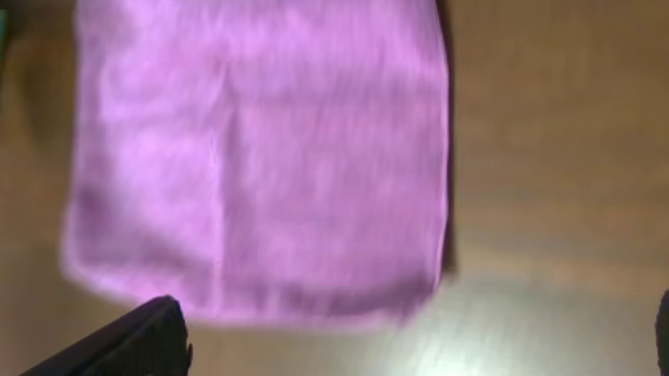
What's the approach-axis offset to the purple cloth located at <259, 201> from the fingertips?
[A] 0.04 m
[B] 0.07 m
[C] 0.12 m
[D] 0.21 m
[D] 0.21 m
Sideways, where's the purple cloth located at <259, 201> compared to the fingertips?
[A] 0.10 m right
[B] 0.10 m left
[B] 0.10 m left
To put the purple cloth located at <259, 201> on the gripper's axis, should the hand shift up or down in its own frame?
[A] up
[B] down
[B] down
